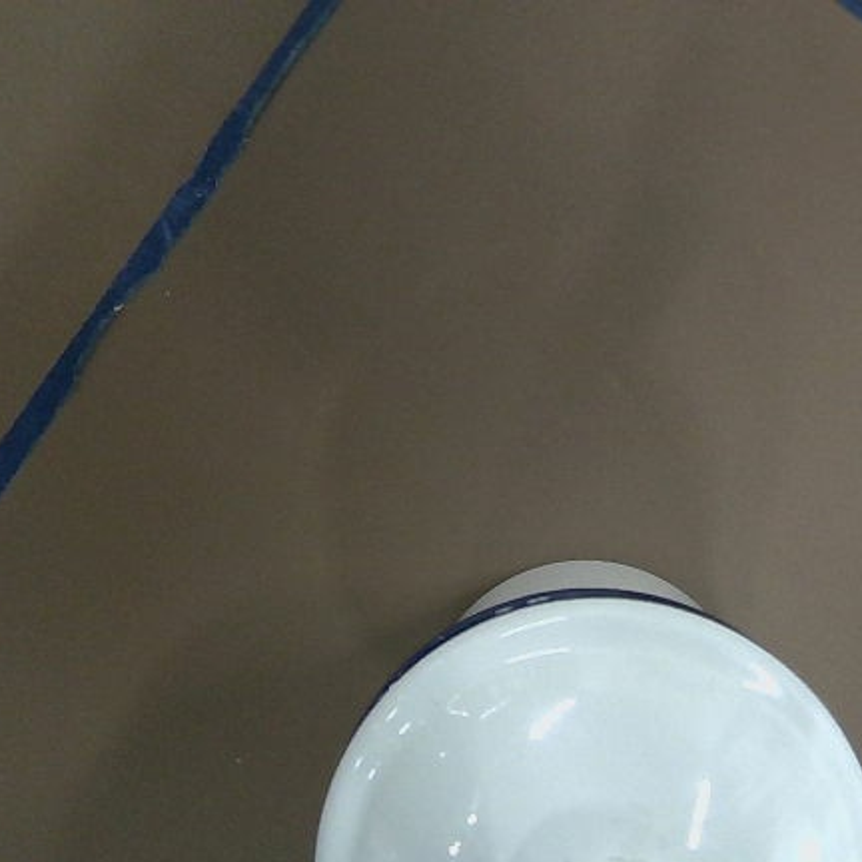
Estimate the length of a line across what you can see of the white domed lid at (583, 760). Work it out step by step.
True size ≈ 9.9 cm
Opposite edges: (342, 760), (857, 760)
Size in the image = 857 - 342 = 515 px
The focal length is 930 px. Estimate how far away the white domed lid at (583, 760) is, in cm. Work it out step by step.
Depth = focal length · true size / size in the image = 930 · 9.9 / 515 = 17.9 cm
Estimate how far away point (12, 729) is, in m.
0.293
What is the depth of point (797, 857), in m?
0.169
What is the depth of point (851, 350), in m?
0.280
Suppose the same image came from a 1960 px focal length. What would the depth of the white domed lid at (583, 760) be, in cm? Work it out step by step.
Depth = focal length · true size / size in the image = 1960 · 9.9 / 515 = 37.7 cm
